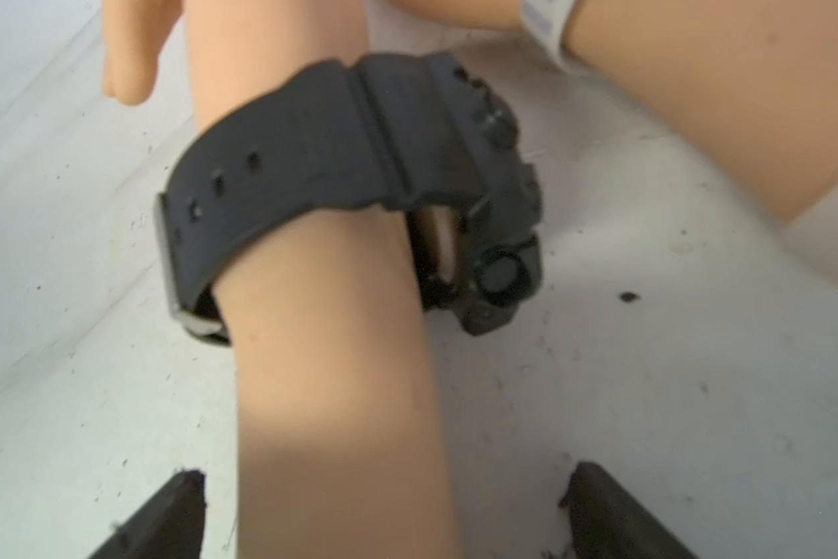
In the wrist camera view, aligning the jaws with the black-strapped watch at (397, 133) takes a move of 0.2 centimeters right and 6.9 centimeters up.
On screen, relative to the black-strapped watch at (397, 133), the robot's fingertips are lower.
